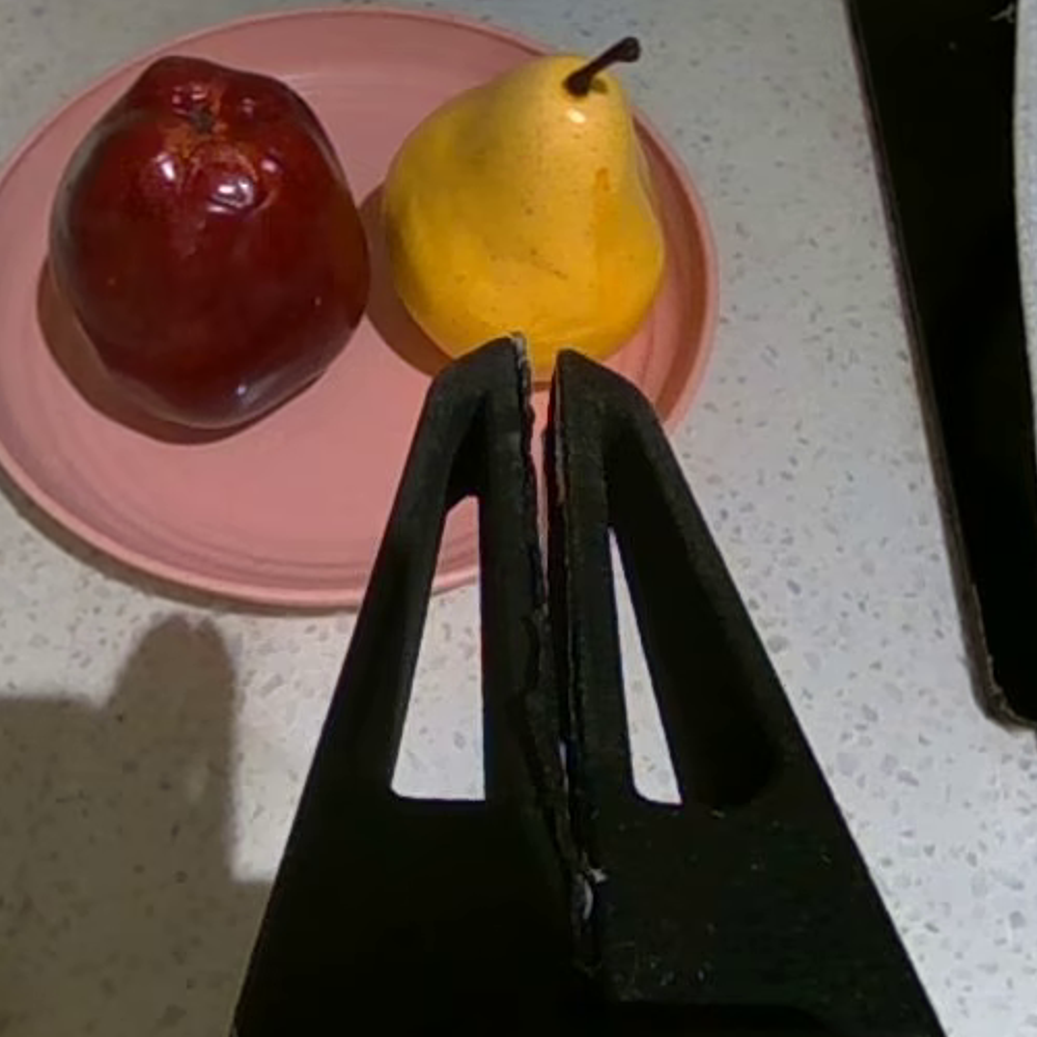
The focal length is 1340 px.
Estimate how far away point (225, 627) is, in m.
0.29
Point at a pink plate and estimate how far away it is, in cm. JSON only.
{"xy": [243, 513], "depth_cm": 30.1}
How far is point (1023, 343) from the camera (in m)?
0.34
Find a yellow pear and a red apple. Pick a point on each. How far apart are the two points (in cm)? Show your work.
Yellow pear: at (519, 181), depth ≈ 27.4 cm
Red apple: at (206, 212), depth ≈ 25.9 cm
Difference across the image ≈ 6.3 cm
Depth difference = 27.4 - 25.9 = 1.5 cm
Total distance = √(difference across the image² + depth difference²) = √(6.3² + 1.5²) = 6.5 cm
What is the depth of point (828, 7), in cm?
41.0
